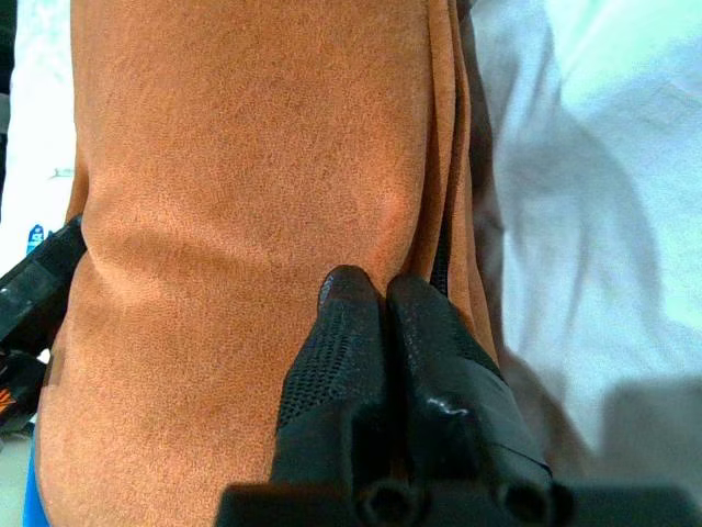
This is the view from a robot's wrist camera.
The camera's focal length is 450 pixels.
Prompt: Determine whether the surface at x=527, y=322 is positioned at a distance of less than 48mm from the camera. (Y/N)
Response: N

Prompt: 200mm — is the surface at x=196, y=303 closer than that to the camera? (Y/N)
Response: Y

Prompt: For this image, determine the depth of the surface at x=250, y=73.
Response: 115mm

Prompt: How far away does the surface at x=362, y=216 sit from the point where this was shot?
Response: 106mm

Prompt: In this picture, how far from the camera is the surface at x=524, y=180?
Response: 110mm

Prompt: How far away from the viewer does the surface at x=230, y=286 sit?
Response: 115mm

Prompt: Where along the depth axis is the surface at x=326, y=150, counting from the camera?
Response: 110mm

